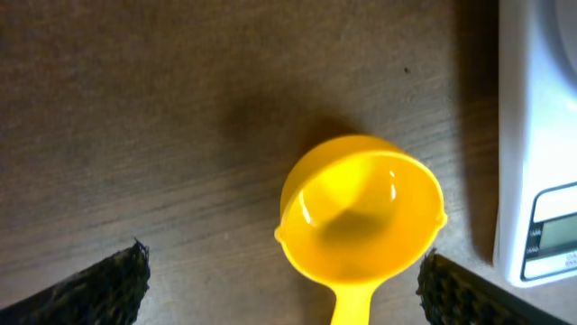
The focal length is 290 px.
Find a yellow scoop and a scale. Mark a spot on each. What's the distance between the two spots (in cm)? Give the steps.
Yellow scoop: at (363, 217), depth ≈ 14.0 cm
Scale: at (535, 238), depth ≈ 14.0 cm
Gap across the image ≈ 8.4 cm
Depth gap = 14.0 - 14.0 = 0.0 cm
Straight-line distance = sqrt(gap across the image^2 + depth gap^2) = sqrt(8.4^2 + 0.0^2) = 8.4 cm
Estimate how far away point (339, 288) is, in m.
0.13
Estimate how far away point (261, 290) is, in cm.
15.7
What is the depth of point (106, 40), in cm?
11.8
